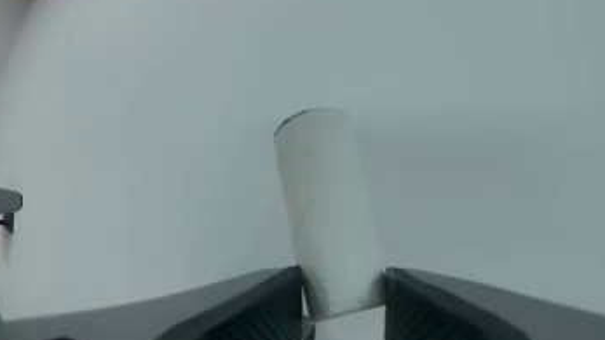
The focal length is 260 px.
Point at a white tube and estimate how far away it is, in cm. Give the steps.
Location: (337, 250)
Edges: (305, 113), (352, 311)
Apparent size = sqrt((352 - 305)^2 + (311 - 113)^2) = 204 px
Actual size: about 9.3 cm
Depth = focal length * actual size / apparent size = 260 * 9.3 / 204 = 11.9 cm
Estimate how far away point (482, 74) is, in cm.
33.0
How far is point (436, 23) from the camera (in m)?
0.361
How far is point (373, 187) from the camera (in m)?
0.323
